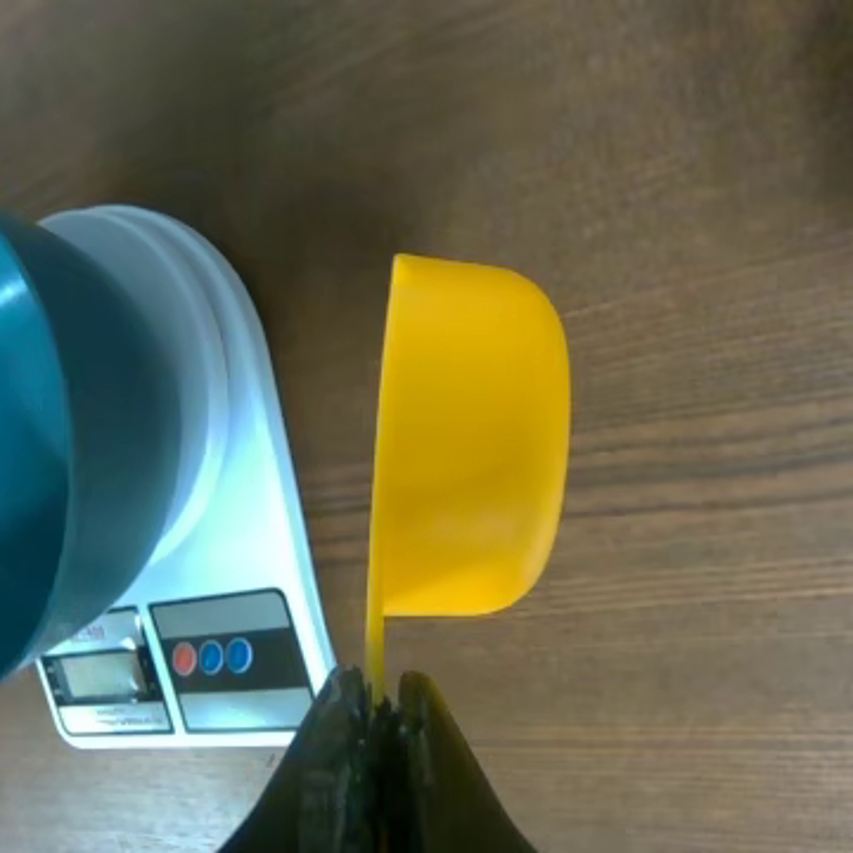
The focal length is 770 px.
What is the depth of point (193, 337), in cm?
27.2
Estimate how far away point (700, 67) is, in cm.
22.9
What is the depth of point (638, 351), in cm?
24.1
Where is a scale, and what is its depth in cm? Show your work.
Position in the image: (195, 671)
Edge pixels: (184, 226), (184, 745)
Size in the image = 745 − 226 = 519 px
True size ≈ 20.9 cm
Depth = focal length × true size ÷ size in the image = 770 × 20.9 ÷ 519 = 31.0 cm
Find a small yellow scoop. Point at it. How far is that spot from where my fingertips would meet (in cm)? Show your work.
Where the fingertips would meet: pixel (389, 707), depth ≈ 9.5 cm
Small yellow scoop: pixel (475, 403), depth ≈ 10.9 cm
Ahead = object depth − fingertip depth = 10.9 − 9.5 = 1.4 cm
Right of the fingertips ≈ 1.2 cm
Down from the fingertips ≈ -3.8 cm
Straight-line distance = √(ahead² + right² + down²) = √(1.4² + 1.2² + (-3.8)²) = 4.2 cm
